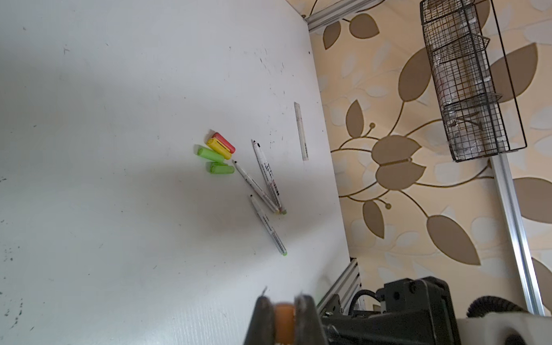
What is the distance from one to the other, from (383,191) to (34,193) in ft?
2.539

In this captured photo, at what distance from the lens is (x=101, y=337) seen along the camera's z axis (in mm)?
236

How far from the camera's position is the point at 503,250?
0.653 m

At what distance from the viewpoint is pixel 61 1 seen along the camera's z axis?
0.247 metres

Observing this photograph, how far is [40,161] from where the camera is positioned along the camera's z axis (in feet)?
0.717

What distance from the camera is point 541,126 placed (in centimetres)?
60.0

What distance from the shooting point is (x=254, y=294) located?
408mm

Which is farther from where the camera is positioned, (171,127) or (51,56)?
(171,127)

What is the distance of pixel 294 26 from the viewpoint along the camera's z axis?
73.0cm

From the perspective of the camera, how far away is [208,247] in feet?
1.144

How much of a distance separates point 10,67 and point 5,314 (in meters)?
0.168

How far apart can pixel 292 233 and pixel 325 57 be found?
596 millimetres

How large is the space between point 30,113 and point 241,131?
0.268 metres

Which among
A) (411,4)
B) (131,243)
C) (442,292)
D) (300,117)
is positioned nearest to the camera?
(442,292)

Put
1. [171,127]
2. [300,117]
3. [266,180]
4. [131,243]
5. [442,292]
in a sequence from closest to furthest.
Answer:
[442,292], [131,243], [171,127], [266,180], [300,117]

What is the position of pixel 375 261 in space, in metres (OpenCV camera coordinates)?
(0.304, 0.253, 0.816)

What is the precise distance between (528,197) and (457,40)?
39.1cm

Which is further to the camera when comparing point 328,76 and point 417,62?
point 328,76

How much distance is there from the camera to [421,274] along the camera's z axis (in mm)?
752

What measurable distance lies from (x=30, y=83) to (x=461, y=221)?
86.0 centimetres

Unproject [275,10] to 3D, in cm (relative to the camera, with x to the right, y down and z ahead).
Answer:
(0.0, -37.3, 64.2)

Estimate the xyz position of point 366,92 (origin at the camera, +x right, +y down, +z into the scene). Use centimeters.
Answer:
(28.2, -23.2, 80.9)

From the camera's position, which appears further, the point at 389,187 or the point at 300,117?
the point at 389,187
